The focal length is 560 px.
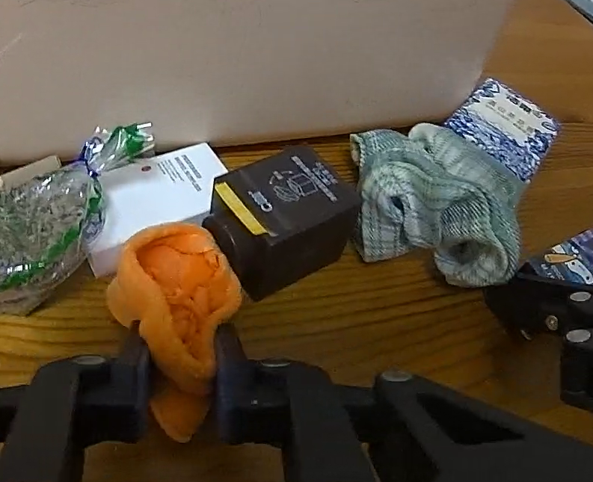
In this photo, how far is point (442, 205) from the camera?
0.552 ft

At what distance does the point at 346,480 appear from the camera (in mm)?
69

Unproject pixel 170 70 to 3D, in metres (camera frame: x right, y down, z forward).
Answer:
(-0.041, -0.057, 0.178)

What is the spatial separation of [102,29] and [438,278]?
5.87 inches

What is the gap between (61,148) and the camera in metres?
0.194

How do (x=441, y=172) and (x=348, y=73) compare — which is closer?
(x=441, y=172)

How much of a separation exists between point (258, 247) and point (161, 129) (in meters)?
0.067

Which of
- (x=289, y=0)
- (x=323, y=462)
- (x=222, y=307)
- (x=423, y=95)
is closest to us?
(x=323, y=462)

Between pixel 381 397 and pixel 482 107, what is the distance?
19.1 cm

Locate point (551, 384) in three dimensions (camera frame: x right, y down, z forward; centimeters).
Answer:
(9.7, 5.4, 19.0)

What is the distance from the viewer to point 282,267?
0.588 ft

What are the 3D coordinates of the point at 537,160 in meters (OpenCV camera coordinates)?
(0.112, -0.035, 0.239)

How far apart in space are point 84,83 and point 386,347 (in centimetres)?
13.5

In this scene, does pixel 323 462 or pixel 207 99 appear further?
pixel 207 99

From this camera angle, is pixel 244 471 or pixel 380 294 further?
pixel 380 294

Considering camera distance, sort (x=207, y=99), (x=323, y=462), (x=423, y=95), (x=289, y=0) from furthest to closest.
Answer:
(x=423, y=95)
(x=207, y=99)
(x=289, y=0)
(x=323, y=462)

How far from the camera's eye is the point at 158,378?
13.5cm

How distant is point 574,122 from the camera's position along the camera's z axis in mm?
311

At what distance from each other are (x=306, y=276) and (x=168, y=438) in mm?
75

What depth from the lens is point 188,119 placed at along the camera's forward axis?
201mm

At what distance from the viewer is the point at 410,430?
0.272ft

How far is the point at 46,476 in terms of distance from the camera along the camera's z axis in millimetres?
63
